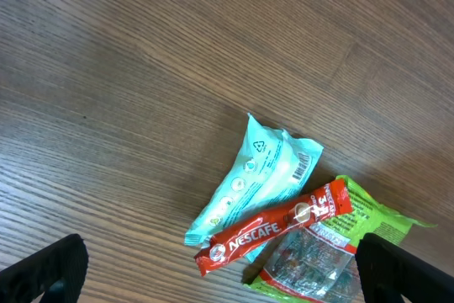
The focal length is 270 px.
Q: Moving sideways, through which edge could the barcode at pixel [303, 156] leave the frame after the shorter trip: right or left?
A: Right
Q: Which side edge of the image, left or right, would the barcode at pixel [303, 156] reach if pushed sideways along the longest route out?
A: Left
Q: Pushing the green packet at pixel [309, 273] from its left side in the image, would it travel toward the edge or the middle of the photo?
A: The edge
